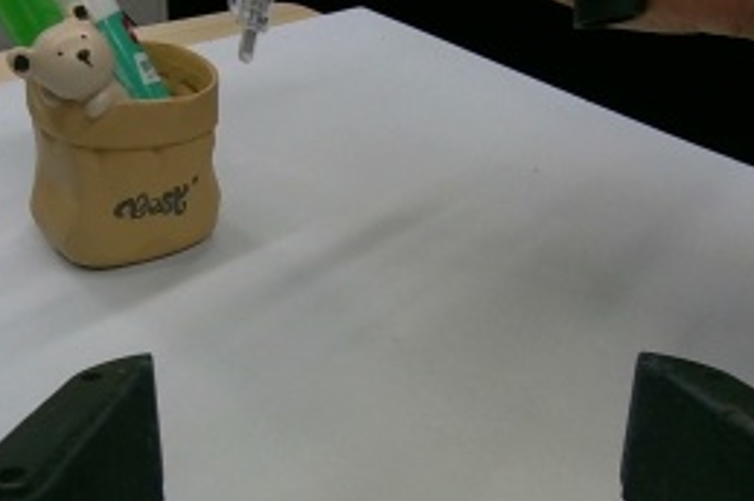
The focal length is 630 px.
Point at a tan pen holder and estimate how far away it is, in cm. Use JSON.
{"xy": [126, 184], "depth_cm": 25.8}
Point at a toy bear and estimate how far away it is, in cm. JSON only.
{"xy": [68, 59], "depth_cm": 21.8}
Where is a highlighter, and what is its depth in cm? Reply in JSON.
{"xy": [141, 80], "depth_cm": 26.5}
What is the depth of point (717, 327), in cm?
32.3
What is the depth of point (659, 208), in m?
0.409
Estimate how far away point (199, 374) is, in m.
0.247
